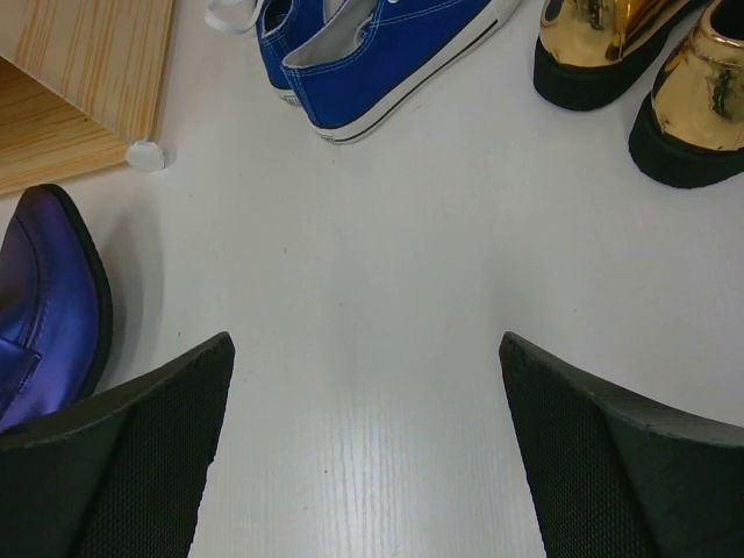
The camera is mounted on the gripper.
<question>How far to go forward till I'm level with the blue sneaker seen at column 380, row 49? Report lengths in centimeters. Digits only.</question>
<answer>28.4</answer>
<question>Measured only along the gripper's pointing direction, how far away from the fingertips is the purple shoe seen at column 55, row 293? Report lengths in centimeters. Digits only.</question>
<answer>13.8</answer>
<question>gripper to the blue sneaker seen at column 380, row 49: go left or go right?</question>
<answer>right</answer>
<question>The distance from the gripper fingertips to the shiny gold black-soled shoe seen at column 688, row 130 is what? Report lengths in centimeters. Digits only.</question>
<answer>24.0</answer>
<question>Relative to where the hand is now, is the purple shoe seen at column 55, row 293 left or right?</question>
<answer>left</answer>
